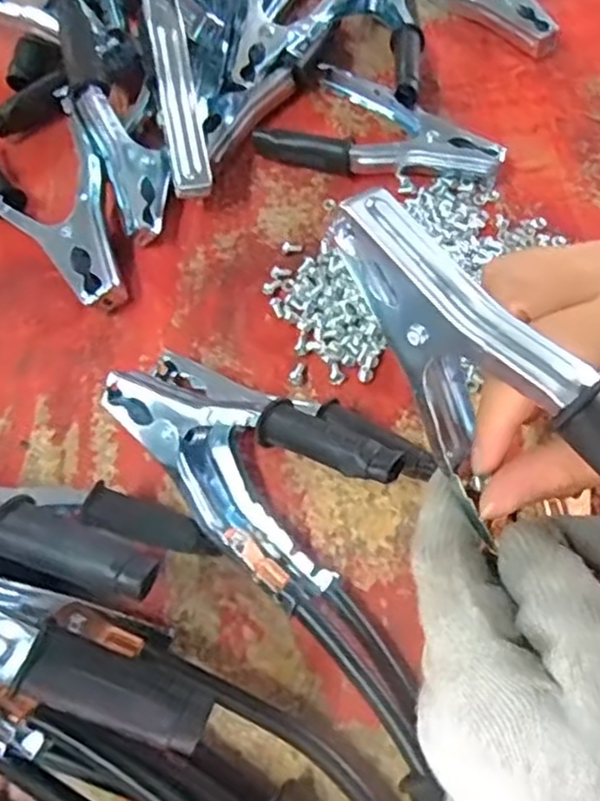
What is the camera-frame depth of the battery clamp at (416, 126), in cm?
42.8
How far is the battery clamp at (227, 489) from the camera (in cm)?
30.9
